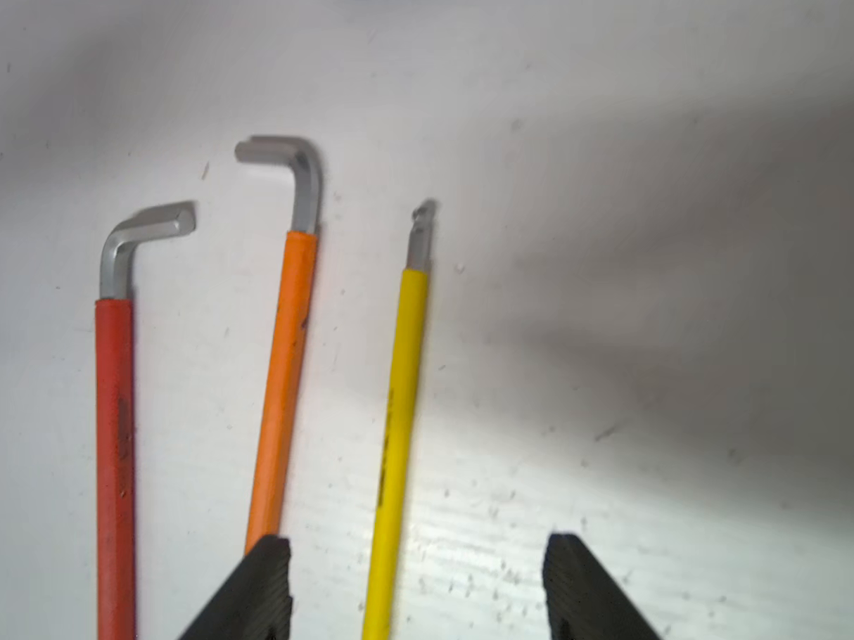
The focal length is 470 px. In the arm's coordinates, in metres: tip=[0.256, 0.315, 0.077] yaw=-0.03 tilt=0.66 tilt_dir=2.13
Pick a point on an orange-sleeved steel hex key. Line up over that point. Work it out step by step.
Orange-sleeved steel hex key: at (264, 149)
Where the gripper would land: (491, 468)
Gap right in the picture ≈ -0.087 m
Gap up in the picture ≈ 0.108 m
Picture right, in the arm's axes = (cos(yaw), sin(yaw)) = (cos(-0.03), sin(-0.03)) = (1.000, -0.030)
Picture up, in the arm's axes = (-sin(yaw), cos(yaw)) = (0.030, 1.000)
Move = gap right * picture right + gap up * picture up = -0.087 * (1.000, -0.030) + 0.108 * (0.030, 1.000) = (-0.084, 0.111) m
Target = tip + move = (0.256, 0.315) + (-0.084, 0.111) = (0.172, 0.426) m
Length of the move = sqrt((-0.084)^2 + 0.111^2) = 0.139 m
Lined up before moving (within 0.02 m)? 0.139 >= 0.02, so no
